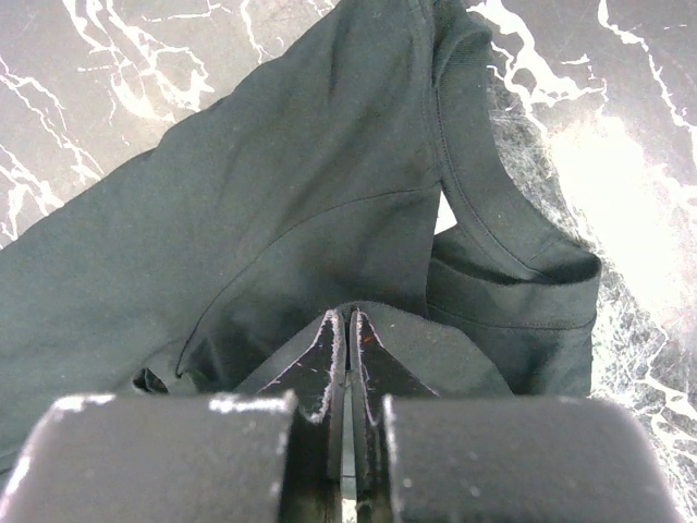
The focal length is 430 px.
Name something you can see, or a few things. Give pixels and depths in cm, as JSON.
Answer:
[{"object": "black shirt", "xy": [272, 185], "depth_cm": 23.4}]

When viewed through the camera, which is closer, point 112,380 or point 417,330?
point 417,330

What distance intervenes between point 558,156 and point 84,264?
0.28m

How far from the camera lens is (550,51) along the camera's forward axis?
19.9 centimetres

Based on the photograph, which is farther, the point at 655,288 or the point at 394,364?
the point at 655,288

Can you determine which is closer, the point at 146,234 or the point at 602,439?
the point at 602,439

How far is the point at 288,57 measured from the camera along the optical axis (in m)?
0.21

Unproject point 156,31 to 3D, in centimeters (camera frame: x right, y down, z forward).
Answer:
(-10.5, -12.6, 22.6)

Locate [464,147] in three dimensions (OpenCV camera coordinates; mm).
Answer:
(57, -60, 216)

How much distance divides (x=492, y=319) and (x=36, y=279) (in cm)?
28.5

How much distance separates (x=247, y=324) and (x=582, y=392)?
7.64 inches

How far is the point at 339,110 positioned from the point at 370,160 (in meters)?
0.03

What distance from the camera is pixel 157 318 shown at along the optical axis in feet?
0.89

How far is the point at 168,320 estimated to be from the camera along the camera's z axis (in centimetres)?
26.9

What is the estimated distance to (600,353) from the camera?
0.775 feet

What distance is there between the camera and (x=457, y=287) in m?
0.23

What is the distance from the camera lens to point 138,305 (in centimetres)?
26.9

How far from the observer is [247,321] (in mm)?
256
